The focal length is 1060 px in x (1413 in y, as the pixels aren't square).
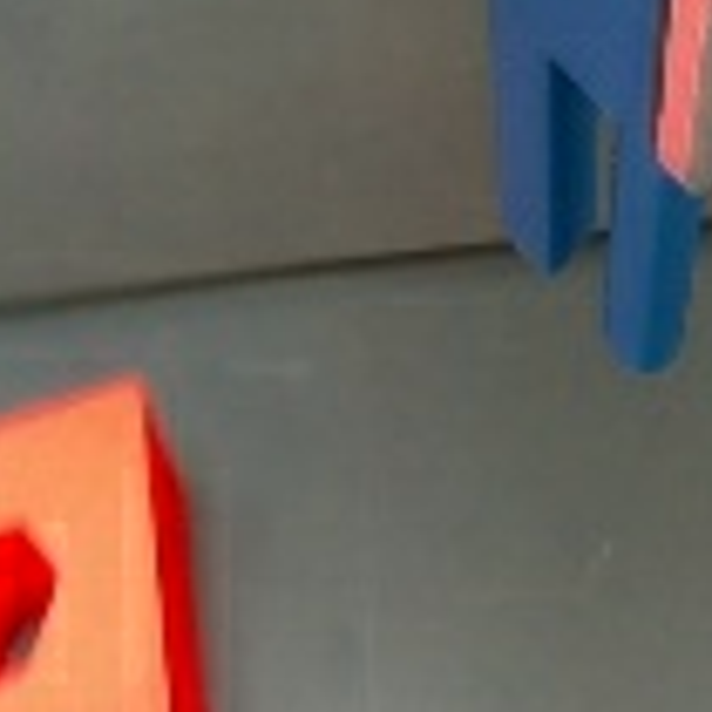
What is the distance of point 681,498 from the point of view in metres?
0.341

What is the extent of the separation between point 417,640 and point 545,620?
0.040 m

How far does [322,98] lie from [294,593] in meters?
0.124

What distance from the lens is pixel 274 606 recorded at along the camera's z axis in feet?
1.137

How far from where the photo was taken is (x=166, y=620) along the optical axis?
0.301 meters

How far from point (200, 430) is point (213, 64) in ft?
0.306

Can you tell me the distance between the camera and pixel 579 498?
347mm

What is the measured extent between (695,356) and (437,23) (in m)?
0.125

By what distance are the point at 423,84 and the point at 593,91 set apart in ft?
0.731

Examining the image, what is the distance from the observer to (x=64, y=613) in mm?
300

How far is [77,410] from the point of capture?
12.74 inches

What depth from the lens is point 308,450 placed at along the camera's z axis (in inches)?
14.40

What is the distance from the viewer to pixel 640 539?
338 mm

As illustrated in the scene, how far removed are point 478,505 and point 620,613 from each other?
0.053m

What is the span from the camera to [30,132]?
37.8cm

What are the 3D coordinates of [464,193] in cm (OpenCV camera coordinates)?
(3.9, -4.4, 37.5)

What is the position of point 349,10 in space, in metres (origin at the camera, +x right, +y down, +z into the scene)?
(-0.002, -0.089, 0.361)

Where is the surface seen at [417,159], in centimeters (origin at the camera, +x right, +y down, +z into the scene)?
(2.2, -5.2, 37.3)
